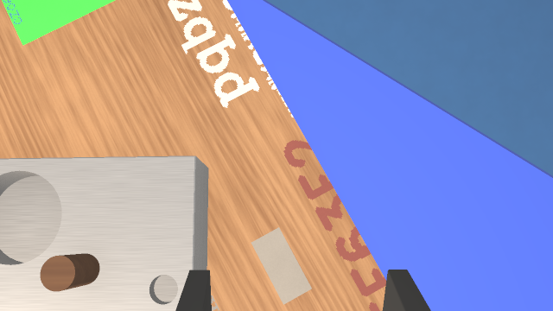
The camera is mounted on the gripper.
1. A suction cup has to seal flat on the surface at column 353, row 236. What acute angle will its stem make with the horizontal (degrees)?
About 89 deg.
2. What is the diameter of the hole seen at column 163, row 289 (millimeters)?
About 13mm.
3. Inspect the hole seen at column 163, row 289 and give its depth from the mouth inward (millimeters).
About 8mm.
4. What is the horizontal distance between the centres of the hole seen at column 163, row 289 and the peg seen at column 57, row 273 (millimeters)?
About 38mm.
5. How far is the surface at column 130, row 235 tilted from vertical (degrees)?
About 90 deg.
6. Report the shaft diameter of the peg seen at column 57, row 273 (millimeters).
About 14mm.
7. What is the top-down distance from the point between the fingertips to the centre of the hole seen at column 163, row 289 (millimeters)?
About 58mm.
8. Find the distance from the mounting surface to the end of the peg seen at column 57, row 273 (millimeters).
About 25mm.
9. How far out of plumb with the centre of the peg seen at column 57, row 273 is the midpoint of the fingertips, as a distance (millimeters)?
About 95mm.
